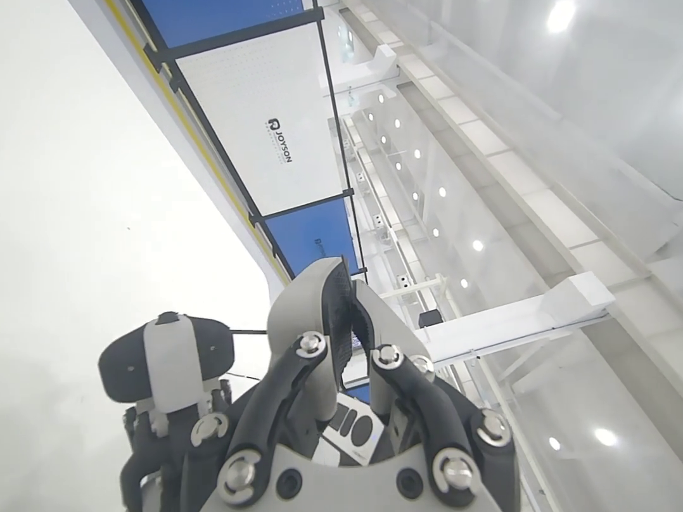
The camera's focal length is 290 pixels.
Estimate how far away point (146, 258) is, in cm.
32.5
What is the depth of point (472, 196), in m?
5.42
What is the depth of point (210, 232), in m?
0.51
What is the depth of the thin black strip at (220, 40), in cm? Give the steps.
Real size: about 97.6 cm
Endpoints: (163, 56), (323, 12)
Apparent size = sqrt((323 - 163)^2 + (56 - 12)^2) = 166 px
Distance from the camera = focal length * real size / apparent size = 290 * 97.6 / 166 = 170.5 cm
